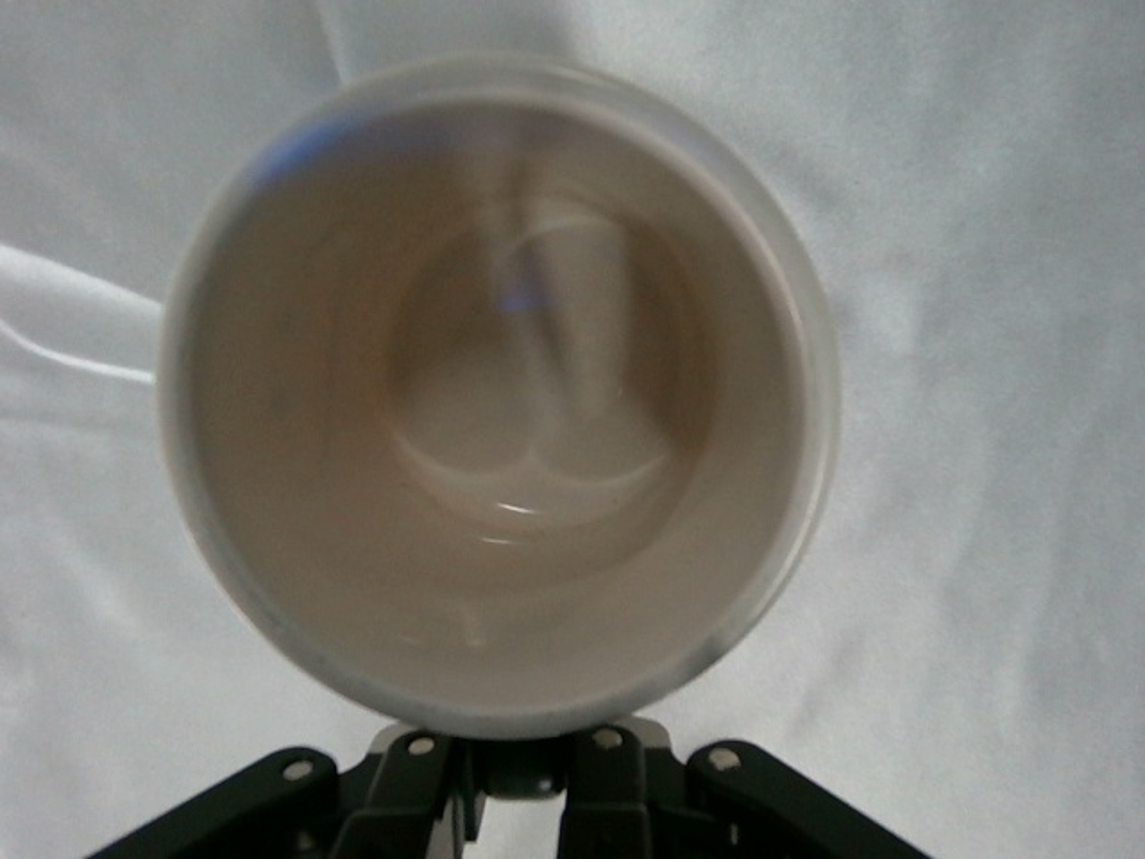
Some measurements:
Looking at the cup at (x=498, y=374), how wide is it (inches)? 4.3
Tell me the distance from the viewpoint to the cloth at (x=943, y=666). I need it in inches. 8.7
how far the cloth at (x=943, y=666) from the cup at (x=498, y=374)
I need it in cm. 17.2
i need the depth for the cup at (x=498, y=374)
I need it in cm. 17.4
